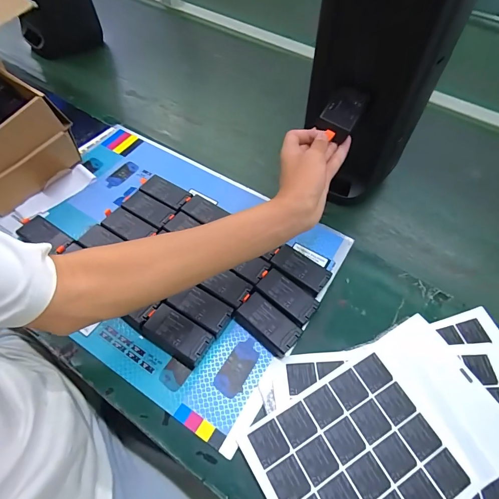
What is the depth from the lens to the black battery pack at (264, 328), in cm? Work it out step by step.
Edges: (243, 303), (292, 347)
Physical span across the view: about 9.2 cm
Span in pixels = sqrt((292 - 243)^2 + (347 - 303)^2) = 66 px
Focal length: about 330 px
Depth = focal length * physical span / span in pixels = 330 * 9.2 / 66 = 46.0 cm
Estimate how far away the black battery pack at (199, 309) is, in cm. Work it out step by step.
Edges: (168, 298), (221, 333)
Physical span across the view: about 9.0 cm
Span in pixels = sqrt((221 - 168)^2 + (333 - 298)^2) = 64 px
Depth = focal length * physical span / span in pixels = 330 * 9.0 / 64 = 46.4 cm
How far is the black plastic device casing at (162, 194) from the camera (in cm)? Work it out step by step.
Edges: (145, 181), (184, 203)
Physical span across the view: about 7.8 cm
Span in pixels = sqrt((184 - 145)^2 + (203 - 181)^2) = 45 px
Depth = focal length * physical span / span in pixels = 330 * 7.8 / 45 = 57.2 cm
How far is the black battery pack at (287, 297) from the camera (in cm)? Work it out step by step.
Edges: (263, 277), (311, 316)
Physical span across the view: about 9.1 cm
Span in pixels = sqrt((311 - 263)^2 + (316 - 277)^2) = 62 px
Depth = focal length * physical span / span in pixels = 330 * 9.1 / 62 = 48.4 cm
